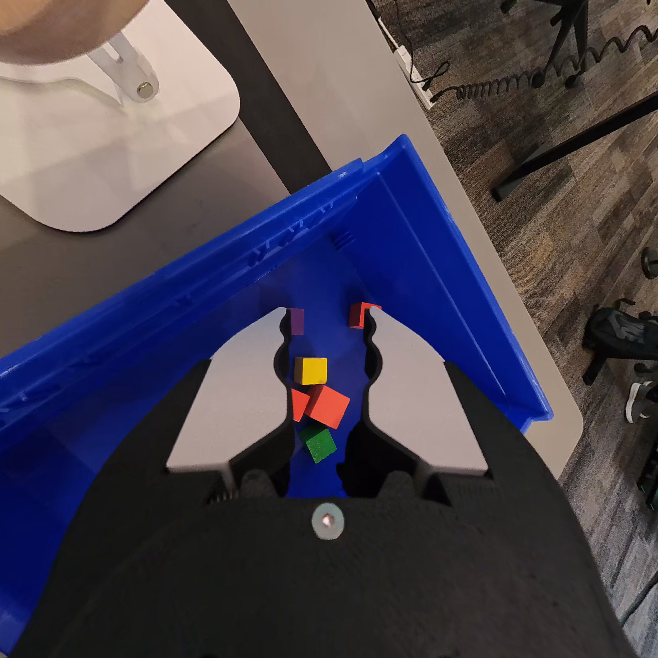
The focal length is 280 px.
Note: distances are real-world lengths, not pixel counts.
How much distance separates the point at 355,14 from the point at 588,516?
2576 millimetres

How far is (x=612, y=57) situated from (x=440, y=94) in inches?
77.60

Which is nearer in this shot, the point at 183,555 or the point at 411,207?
the point at 183,555

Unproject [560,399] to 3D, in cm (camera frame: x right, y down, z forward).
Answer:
(31.5, 9.6, 37.6)

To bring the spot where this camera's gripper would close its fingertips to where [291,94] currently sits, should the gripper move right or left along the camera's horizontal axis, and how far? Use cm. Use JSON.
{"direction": "left", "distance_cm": 3.2}

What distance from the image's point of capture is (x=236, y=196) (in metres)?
0.213

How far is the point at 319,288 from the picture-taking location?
237 mm

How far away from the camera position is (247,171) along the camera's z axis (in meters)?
0.217

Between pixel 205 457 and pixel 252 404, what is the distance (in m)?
0.017

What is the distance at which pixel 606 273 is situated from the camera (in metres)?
1.867

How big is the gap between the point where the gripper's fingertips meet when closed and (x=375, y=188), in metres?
0.097

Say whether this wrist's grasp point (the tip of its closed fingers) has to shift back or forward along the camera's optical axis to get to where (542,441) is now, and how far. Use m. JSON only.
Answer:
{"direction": "forward", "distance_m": 0.212}

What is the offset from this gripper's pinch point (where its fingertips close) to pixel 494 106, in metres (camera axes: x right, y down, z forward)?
(0.862, -1.152, 1.298)

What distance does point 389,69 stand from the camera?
0.907 feet

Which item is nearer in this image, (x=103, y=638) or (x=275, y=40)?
(x=103, y=638)

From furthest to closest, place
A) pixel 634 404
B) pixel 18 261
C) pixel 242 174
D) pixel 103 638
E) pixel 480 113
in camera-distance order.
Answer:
pixel 634 404
pixel 480 113
pixel 242 174
pixel 18 261
pixel 103 638

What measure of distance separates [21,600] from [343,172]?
0.247 metres

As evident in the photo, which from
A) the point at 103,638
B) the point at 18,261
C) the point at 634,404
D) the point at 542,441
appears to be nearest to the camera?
the point at 103,638

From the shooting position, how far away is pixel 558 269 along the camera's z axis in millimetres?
1636

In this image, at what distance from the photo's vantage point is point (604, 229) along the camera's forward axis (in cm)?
187.0

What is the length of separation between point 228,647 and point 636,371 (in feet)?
9.675

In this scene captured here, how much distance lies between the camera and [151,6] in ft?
0.623

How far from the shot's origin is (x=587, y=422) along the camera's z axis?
172.5cm

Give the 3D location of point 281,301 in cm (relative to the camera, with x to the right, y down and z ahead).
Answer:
(-3.9, -2.3, 22.3)

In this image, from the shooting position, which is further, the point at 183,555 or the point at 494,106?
the point at 494,106

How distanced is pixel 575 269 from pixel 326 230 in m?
2.160

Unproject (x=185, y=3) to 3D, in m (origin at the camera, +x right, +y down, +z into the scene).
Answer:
(-0.105, -0.238, 0.202)
